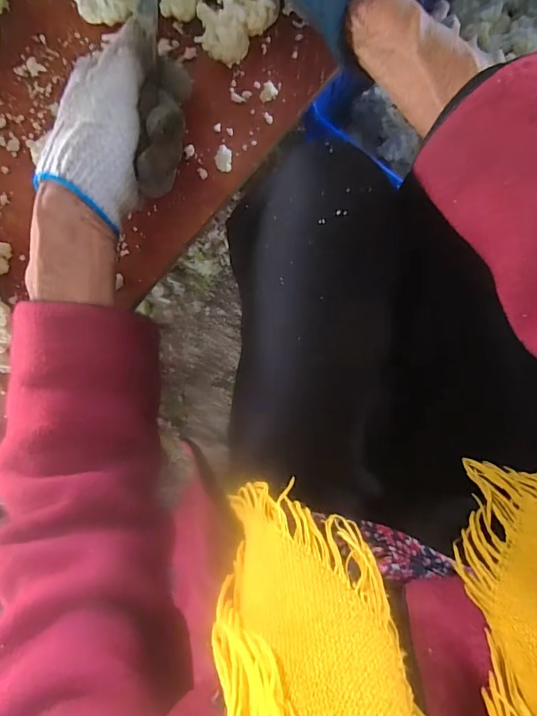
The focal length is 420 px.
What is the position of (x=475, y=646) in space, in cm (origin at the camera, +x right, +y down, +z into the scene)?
(8.8, 12.3, 18.6)

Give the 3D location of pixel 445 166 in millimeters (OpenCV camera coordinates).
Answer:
(98, -107, 233)

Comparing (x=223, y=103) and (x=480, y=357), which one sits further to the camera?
(x=223, y=103)

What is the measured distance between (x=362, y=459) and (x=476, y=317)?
12.8 centimetres

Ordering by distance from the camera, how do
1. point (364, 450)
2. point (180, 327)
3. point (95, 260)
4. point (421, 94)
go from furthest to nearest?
point (180, 327) → point (364, 450) → point (95, 260) → point (421, 94)

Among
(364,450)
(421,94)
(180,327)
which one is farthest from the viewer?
(180,327)

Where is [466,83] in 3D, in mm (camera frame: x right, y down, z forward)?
(106, -147, 221)

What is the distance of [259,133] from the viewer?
32.5 cm

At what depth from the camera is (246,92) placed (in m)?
0.322

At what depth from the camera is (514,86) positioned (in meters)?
0.205

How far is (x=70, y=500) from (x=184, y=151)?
265 millimetres

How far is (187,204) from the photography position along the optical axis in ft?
1.106

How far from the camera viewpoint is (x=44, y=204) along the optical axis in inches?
10.15

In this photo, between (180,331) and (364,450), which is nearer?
(364,450)

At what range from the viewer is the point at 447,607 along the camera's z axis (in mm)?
207

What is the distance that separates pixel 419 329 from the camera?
30.9cm

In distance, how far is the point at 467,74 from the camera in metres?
0.221

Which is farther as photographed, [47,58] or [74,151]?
[47,58]

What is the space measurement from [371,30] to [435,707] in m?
0.333

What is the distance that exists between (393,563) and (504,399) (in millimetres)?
136

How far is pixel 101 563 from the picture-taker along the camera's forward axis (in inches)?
9.50

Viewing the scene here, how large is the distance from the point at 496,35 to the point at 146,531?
65.1cm

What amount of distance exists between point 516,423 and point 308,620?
211 mm
